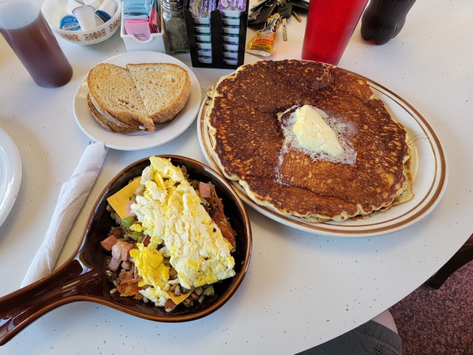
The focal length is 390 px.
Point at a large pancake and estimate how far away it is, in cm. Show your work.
Position in the image: (296, 167)
Edges: (211, 100), (408, 185)
Apparent size = sqrt((408 - 211)**2 + (185 - 100)**2) = 215 px
Real size ~ 25.4 cm
Distance = focal length * real size / apparent size = 390 * 25.4 / 215 = 46.1 cm
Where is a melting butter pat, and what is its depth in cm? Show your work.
Position in the image: (315, 132)
Edges: (295, 111), (336, 156)
Apparent size = sqrt((336 - 295)**2 + (156 - 111)**2) = 61 px
Real size ~ 7.1 cm
Distance = focal length * real size / apparent size = 390 * 7.1 / 61 = 45.4 cm
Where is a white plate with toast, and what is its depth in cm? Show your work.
Position in the image: (142, 135)
Edges: (78, 123), (200, 94)
Apparent size = sqrt((200 - 78)**2 + (123 - 94)**2) = 125 px
Real size ~ 15.7 cm
Distance = focal length * real size / apparent size = 390 * 15.7 / 125 = 49.0 cm
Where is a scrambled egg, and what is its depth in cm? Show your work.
Position in the image: (177, 234)
Edges: (154, 156), (192, 286)
Apparent size = sqrt((192 - 154)**2 + (286 - 156)**2) = 135 px
Real size ~ 13.1 cm
Distance = focal length * real size / apparent size = 390 * 13.1 / 135 = 37.8 cm
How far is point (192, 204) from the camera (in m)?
0.389
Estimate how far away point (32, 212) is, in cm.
43.7
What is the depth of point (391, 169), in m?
0.445
